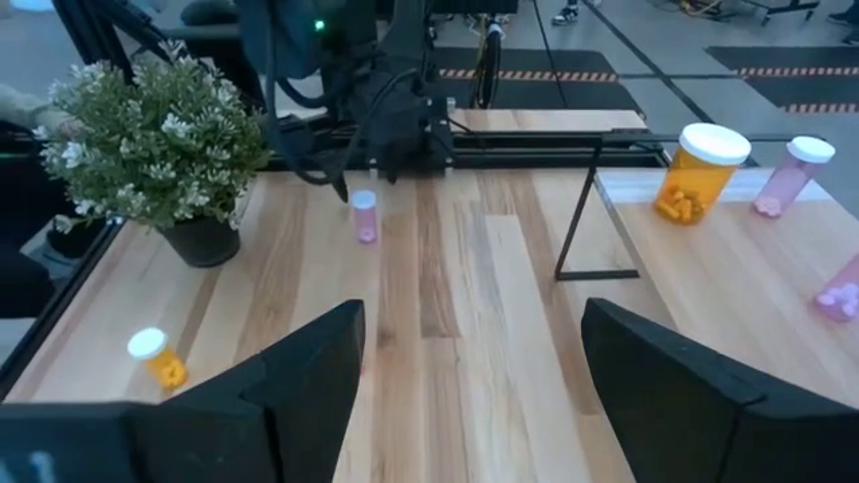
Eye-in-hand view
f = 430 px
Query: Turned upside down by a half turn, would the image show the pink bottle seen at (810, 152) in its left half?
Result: Yes
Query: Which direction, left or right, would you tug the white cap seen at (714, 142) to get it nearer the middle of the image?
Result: Left
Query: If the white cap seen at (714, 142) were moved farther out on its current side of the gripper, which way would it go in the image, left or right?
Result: Right
